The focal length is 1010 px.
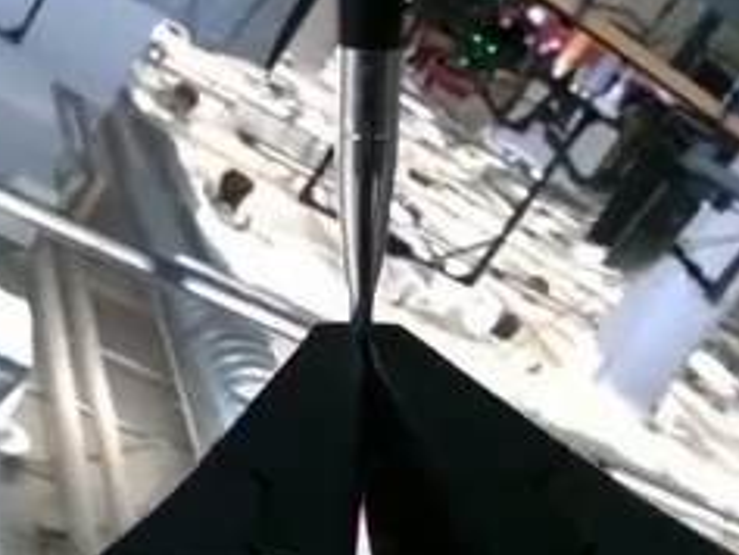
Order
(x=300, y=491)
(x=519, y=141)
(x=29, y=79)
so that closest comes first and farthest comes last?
(x=300, y=491)
(x=519, y=141)
(x=29, y=79)

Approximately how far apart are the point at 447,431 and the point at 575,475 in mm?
11

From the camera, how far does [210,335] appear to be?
176.34 inches

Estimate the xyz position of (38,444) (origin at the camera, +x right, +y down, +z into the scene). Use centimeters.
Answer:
(-120.9, 60.6, 362.1)

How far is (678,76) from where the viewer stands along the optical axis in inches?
128.89

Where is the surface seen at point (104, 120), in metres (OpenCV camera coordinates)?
(-1.335, -0.788, 4.907)

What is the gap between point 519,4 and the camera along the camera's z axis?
10.802ft

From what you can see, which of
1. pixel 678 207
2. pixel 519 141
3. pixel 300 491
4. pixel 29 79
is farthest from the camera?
pixel 29 79

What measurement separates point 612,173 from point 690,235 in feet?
1.849

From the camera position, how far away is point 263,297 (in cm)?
439.5

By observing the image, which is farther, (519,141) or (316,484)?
(519,141)

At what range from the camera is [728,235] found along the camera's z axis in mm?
4414

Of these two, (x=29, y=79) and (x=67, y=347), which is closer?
(x=67, y=347)

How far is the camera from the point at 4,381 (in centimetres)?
301.2

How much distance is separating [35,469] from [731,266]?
2.924 metres

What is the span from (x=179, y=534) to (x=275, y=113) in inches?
196.25

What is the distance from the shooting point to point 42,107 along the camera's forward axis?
480.5cm

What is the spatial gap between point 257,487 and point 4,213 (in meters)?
4.016

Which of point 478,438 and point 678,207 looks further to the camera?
point 678,207

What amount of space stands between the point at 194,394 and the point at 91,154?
1.232 m

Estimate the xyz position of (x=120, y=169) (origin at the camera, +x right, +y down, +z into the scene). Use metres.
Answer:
(-1.186, -0.508, 4.653)

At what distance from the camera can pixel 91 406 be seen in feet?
13.141

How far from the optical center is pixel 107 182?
177.23 inches
